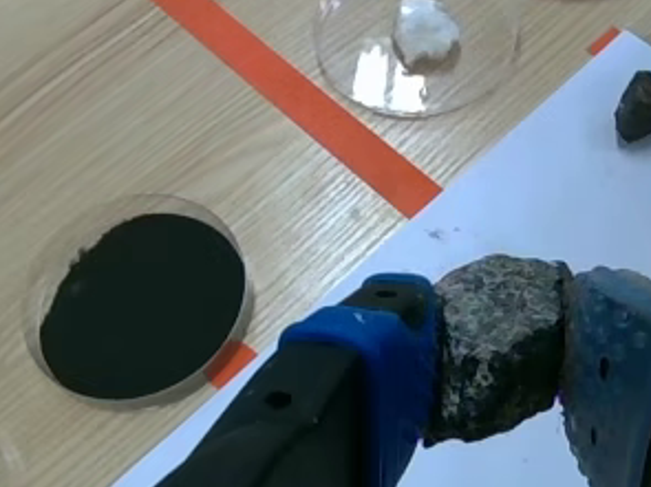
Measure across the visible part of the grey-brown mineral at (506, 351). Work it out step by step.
Real span ~ 1.9 cm
Edge pixels: (443, 347), (564, 355)
Span in the image = sqrt((564 - 443)**2 + (355 - 347)**2) = 121 px
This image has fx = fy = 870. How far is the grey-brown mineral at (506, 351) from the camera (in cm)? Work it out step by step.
Depth = focal length * real span / span in the image = 870 * 1.9 / 121 = 13.7 cm
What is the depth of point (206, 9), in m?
0.405
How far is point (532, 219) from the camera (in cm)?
35.0
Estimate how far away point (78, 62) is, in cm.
39.6
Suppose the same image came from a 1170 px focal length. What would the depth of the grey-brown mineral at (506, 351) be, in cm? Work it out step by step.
Depth = focal length * real span / span in the image = 1170 * 1.9 / 121 = 18.4 cm
